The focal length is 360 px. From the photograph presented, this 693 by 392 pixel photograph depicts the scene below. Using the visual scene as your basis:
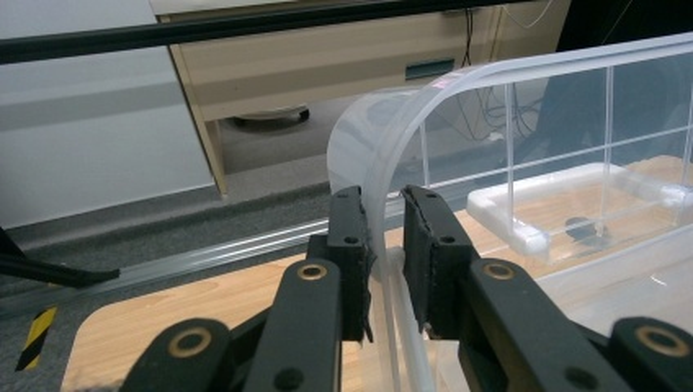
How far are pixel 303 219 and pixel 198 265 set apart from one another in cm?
38.6

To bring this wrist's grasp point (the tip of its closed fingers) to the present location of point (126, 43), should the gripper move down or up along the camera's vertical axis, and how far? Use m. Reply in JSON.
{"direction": "up", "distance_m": 0.328}

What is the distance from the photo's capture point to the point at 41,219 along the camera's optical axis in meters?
1.224

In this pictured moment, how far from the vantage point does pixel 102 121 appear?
3.622 feet

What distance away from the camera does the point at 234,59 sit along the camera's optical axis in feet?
3.773

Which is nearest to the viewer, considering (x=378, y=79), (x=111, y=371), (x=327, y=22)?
(x=111, y=371)

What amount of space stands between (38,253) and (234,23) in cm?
108.5

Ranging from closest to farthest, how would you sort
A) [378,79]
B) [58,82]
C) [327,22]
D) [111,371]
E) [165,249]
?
[111,371] < [327,22] < [58,82] < [165,249] < [378,79]

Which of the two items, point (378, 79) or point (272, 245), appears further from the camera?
point (378, 79)

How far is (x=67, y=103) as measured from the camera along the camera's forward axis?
1.043m

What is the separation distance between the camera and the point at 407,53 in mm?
1325

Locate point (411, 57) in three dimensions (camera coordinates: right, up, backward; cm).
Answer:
(24.2, 52.1, -134.2)

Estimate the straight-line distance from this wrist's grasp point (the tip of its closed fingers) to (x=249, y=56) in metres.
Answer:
1.187

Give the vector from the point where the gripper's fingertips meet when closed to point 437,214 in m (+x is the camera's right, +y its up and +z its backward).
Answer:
(0.013, 0.002, 0.023)

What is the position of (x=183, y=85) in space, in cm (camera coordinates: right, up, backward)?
(-52.5, 35.3, -113.6)

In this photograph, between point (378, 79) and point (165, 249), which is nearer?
point (165, 249)

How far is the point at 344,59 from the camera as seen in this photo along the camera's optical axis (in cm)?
126.3

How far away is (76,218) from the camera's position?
4.116 feet

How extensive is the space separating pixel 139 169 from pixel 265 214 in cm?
46.1

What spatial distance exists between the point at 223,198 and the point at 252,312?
1.126m

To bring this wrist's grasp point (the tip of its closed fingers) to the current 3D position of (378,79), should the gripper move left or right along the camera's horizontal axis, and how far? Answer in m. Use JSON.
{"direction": "right", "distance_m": 0.109}

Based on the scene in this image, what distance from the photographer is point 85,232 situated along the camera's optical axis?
50.50 inches

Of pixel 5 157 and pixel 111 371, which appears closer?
pixel 111 371

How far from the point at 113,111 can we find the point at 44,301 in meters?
0.608

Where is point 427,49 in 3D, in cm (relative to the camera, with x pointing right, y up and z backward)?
(30.4, 55.2, -134.1)

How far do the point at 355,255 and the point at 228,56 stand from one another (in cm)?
121.6

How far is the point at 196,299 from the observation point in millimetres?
359
